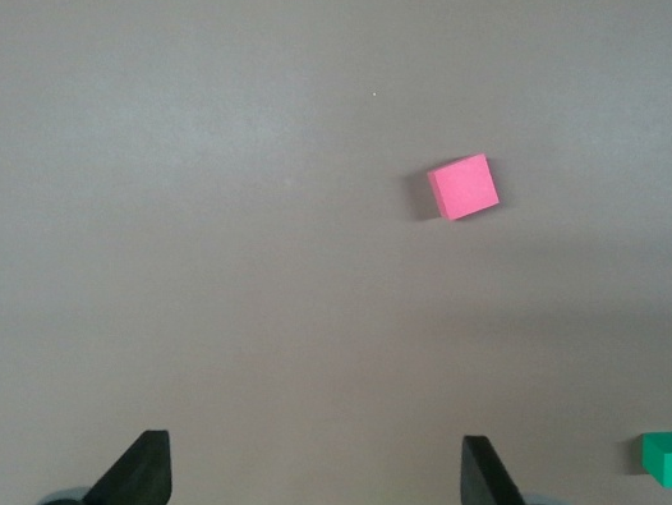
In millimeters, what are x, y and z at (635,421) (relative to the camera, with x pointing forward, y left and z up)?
(647, -407, -229)

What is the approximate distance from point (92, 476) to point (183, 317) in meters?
0.286

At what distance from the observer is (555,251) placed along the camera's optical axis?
2.035 feet

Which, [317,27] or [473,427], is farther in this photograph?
[473,427]

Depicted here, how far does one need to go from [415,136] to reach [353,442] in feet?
1.377

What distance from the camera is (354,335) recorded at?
65.4cm

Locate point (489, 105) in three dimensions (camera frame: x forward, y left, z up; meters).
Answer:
(0.600, -0.186, 0.177)

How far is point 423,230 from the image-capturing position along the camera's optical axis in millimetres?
628

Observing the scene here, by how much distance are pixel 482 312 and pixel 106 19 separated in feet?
1.939

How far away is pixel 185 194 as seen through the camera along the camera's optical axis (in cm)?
64.1

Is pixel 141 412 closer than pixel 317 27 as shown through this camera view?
No

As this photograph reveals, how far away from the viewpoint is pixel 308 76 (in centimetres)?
60.9

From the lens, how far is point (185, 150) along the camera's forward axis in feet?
2.074

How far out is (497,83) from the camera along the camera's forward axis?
1.953ft

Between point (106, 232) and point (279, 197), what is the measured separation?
234 millimetres

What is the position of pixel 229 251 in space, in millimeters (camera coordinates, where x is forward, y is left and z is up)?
(648, 138, 1)

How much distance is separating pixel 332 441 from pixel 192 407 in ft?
0.663

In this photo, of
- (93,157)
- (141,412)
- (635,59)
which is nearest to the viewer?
(635,59)

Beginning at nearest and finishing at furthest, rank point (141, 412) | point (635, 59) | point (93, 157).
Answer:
point (635, 59), point (93, 157), point (141, 412)

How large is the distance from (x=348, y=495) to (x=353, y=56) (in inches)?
23.15

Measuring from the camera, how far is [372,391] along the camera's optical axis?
665mm

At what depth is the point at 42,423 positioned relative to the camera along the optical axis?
2.310 ft

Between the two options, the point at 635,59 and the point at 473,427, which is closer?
the point at 635,59
